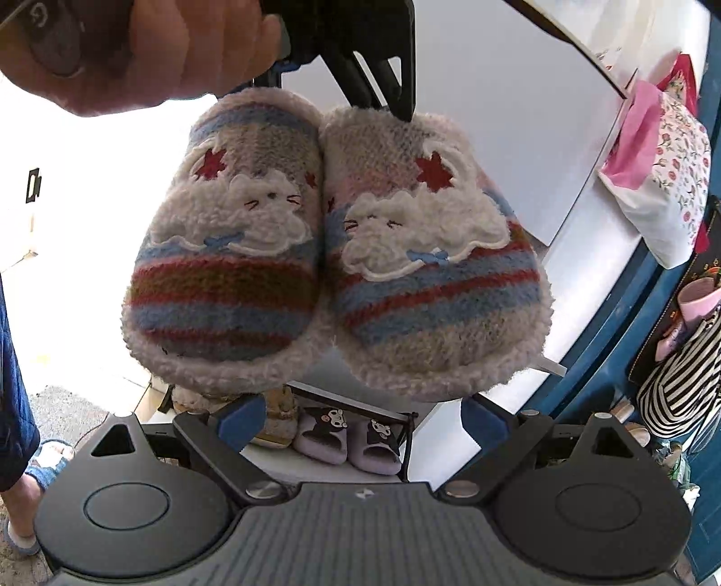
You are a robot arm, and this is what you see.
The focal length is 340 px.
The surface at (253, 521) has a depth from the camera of 46 mm.
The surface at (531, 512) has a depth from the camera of 45 mm.
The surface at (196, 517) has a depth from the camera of 44 mm.
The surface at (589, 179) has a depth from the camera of 413 mm.
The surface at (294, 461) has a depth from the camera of 496 mm.
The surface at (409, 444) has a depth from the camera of 622 mm.
